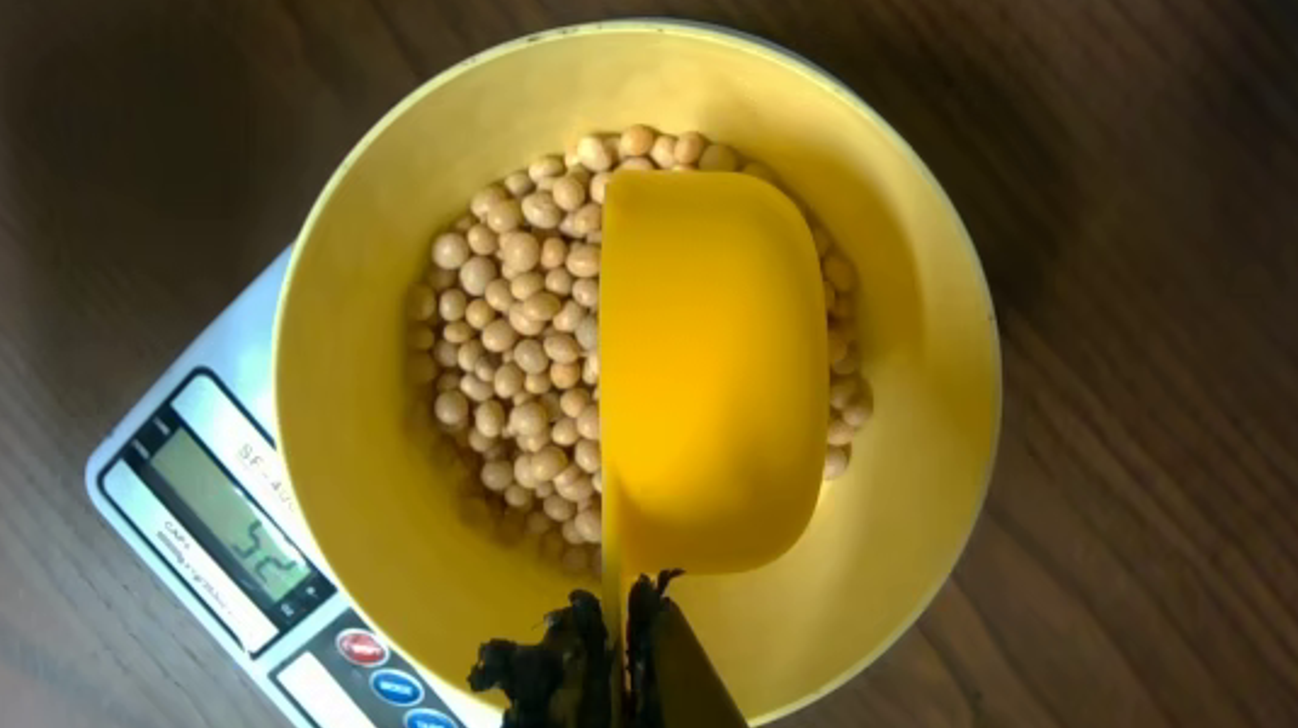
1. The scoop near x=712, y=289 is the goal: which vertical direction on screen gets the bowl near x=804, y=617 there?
Up
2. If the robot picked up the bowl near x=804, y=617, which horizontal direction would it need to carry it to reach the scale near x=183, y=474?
Left
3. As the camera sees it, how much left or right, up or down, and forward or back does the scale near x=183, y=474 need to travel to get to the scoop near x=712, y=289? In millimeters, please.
Right 127 millimetres, up 37 millimetres, back 104 millimetres
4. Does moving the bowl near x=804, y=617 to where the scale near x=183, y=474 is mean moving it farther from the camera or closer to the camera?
Farther
